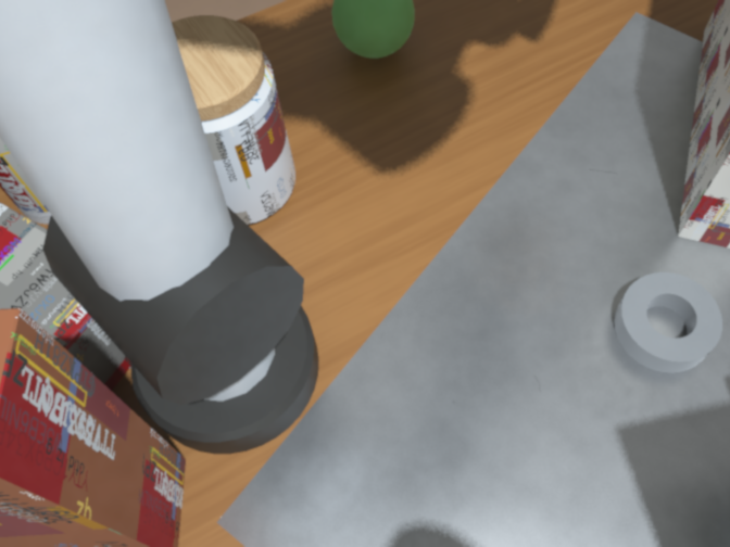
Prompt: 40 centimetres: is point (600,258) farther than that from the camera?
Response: yes

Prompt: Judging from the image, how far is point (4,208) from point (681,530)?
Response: about 45 centimetres

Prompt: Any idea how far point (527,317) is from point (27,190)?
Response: about 35 centimetres

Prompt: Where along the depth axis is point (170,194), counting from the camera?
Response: about 27 centimetres

